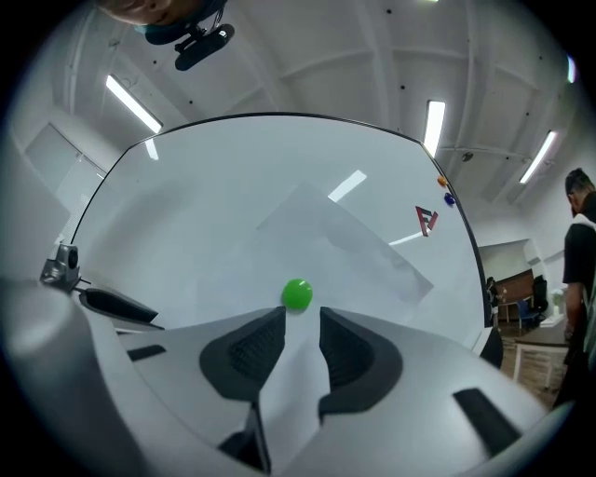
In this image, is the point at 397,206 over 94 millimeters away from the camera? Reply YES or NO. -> YES
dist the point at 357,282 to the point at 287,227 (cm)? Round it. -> It's about 11 centimeters.
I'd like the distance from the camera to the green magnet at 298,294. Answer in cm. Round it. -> About 14 centimeters from the camera.
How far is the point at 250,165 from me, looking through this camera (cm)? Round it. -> Around 22 centimeters.
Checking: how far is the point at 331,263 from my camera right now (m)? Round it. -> 0.16 meters.
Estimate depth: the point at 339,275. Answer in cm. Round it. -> It's roughly 15 centimeters from the lens.
